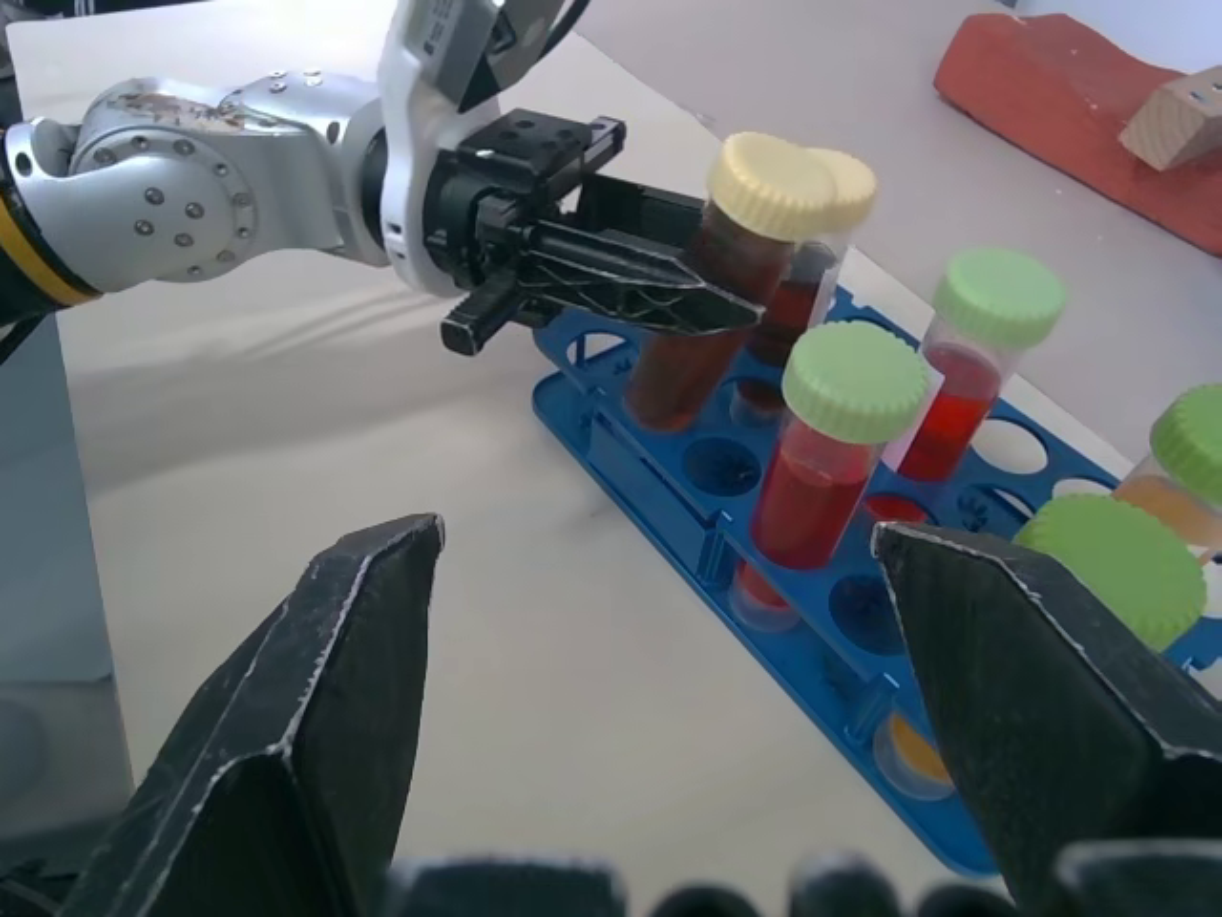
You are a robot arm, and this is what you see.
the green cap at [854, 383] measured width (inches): 1.3
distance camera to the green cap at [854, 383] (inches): 7.2
